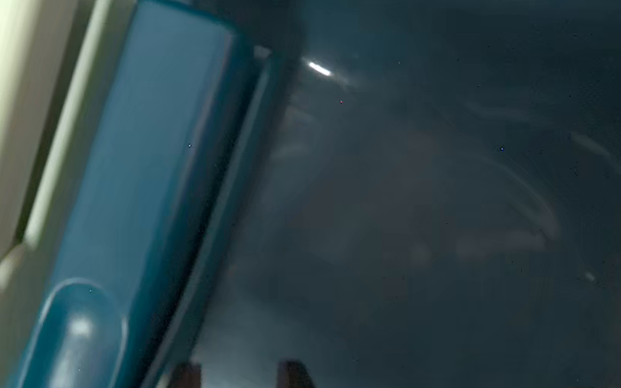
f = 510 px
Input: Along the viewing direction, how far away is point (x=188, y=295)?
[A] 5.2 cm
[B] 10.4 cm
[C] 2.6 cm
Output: [B] 10.4 cm
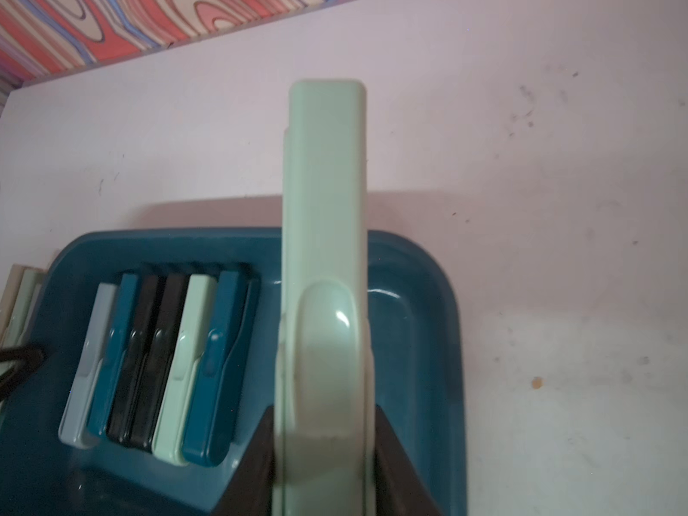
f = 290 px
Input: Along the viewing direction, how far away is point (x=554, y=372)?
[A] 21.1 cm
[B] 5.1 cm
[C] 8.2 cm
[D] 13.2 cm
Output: [A] 21.1 cm
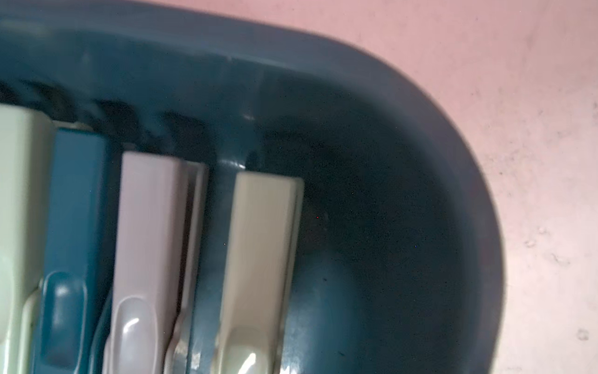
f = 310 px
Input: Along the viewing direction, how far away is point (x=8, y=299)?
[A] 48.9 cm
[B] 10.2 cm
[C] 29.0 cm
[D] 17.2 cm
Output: [B] 10.2 cm
